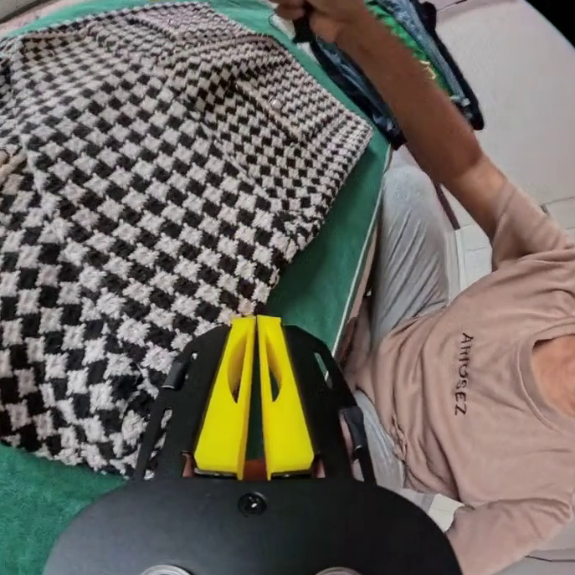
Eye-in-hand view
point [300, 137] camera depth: 326 millimetres
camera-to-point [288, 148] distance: 305 millimetres
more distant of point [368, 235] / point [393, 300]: point [393, 300]
